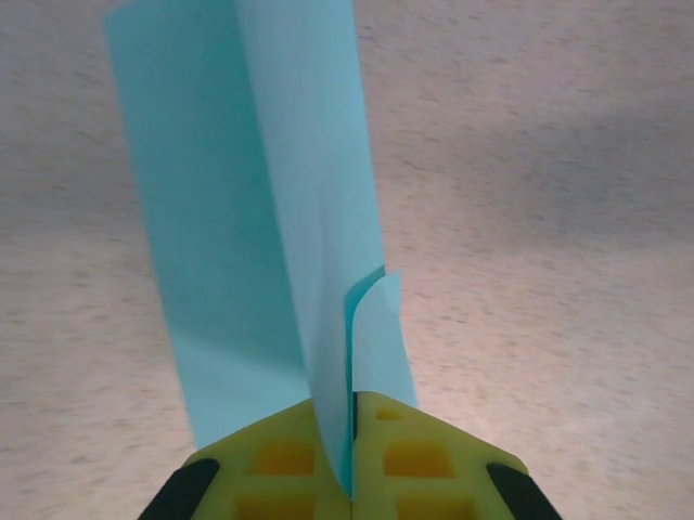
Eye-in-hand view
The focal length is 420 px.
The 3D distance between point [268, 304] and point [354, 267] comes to 6.1 cm.
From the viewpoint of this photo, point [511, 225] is 31.7 cm away.
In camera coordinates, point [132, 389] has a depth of 24.7 cm.
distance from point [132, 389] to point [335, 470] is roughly 22.8 cm
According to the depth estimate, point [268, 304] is 26.3 cm from the camera.
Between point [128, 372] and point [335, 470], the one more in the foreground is point [335, 470].
